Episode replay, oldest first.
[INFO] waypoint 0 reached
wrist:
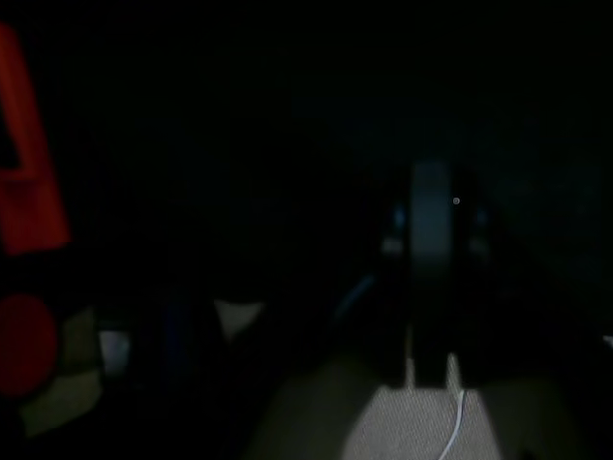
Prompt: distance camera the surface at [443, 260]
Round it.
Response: 9 cm

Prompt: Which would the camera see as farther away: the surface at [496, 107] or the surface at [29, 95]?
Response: the surface at [29, 95]

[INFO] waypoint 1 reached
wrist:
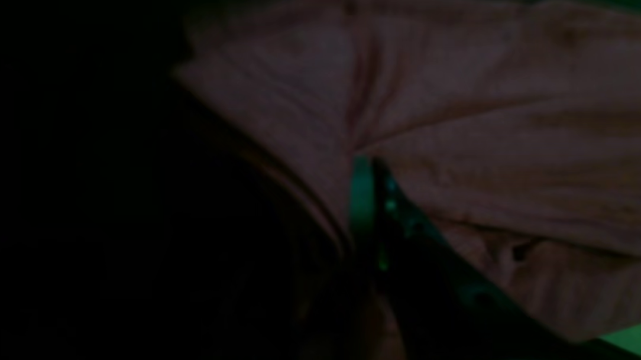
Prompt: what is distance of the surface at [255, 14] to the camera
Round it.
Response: 14 cm

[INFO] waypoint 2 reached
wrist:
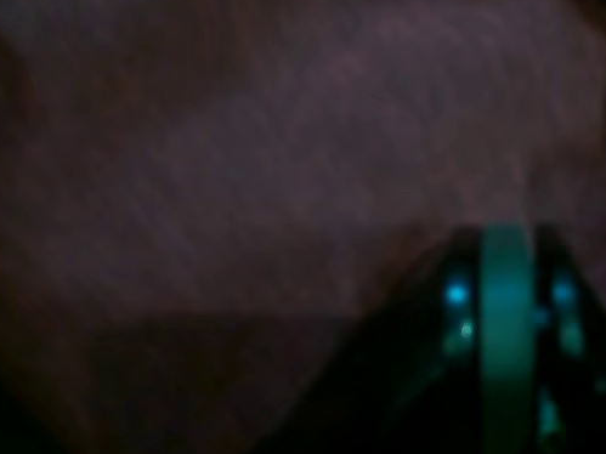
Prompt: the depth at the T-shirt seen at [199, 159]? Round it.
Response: 12 cm

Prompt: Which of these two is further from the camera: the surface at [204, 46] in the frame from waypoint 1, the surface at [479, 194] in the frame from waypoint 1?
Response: the surface at [479, 194] in the frame from waypoint 1

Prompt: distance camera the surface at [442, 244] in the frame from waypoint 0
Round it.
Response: 9 cm

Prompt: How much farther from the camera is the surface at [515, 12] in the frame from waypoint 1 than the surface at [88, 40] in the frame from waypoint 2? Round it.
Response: 4 cm

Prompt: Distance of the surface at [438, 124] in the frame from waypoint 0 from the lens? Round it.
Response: 13 cm

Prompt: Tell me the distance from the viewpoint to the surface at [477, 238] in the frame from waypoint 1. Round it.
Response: 16 cm

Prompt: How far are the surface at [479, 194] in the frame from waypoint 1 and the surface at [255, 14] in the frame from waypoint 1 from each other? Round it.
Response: 14 cm

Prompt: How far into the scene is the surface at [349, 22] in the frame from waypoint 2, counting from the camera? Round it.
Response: 12 cm

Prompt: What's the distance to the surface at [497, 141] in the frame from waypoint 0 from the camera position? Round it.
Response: 13 cm

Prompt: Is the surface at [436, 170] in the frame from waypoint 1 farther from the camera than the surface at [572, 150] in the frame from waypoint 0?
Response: yes

